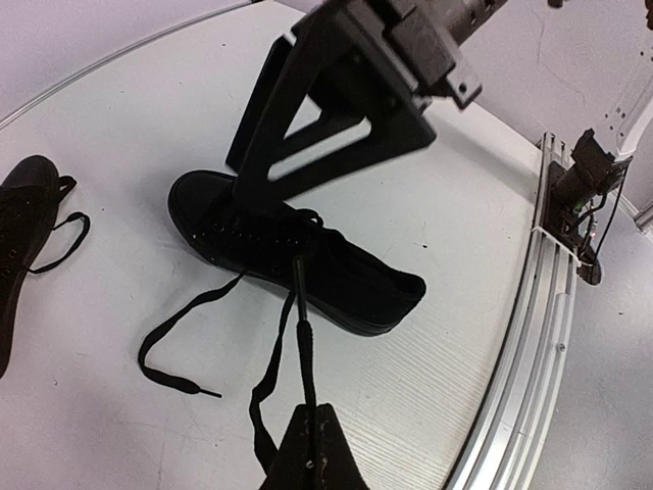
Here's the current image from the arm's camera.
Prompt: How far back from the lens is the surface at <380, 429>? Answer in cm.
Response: 27.1 centimeters.

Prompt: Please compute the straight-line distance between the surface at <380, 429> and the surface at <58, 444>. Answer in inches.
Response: 11.1 inches.

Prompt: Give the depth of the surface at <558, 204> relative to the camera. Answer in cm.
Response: 46.9 centimeters.

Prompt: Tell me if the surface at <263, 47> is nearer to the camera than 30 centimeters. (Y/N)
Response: N.

